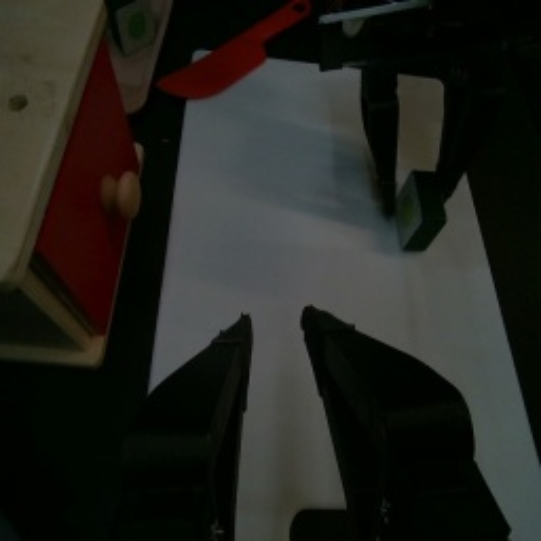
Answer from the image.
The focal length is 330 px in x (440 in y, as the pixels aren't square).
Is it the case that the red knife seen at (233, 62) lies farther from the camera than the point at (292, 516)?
Yes
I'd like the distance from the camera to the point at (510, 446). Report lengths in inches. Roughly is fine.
About 9 in
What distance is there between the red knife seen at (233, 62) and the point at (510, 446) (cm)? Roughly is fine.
About 35 cm
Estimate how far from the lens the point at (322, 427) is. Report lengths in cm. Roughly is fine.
About 23 cm
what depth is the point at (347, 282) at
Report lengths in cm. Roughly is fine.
About 27 cm
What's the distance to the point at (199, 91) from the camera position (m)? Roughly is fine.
About 0.32 m
